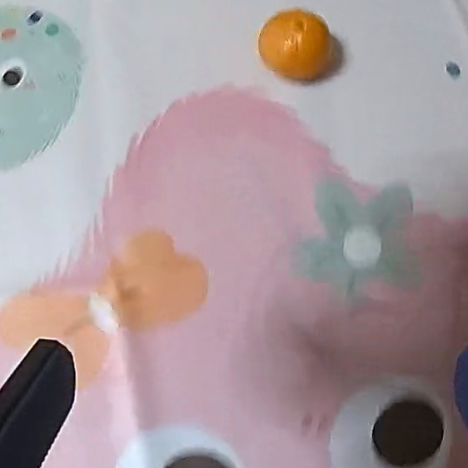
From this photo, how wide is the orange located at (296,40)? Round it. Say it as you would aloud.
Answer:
Four centimetres.
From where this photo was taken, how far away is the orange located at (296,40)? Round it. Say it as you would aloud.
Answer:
Twenty-seven centimetres.
